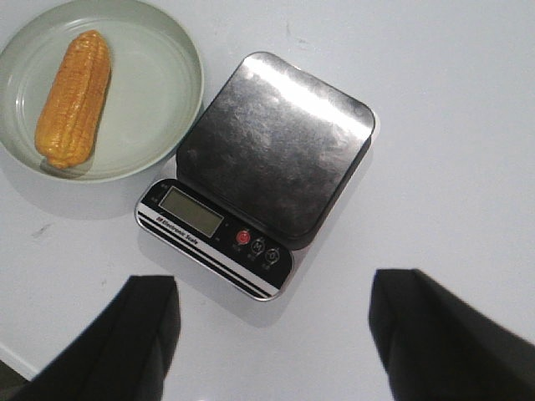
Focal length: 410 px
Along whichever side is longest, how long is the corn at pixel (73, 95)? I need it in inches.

5.2

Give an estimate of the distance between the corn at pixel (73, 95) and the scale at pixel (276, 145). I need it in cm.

18.0

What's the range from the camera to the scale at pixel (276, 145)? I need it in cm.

35.5

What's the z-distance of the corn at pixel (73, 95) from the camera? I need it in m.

0.357

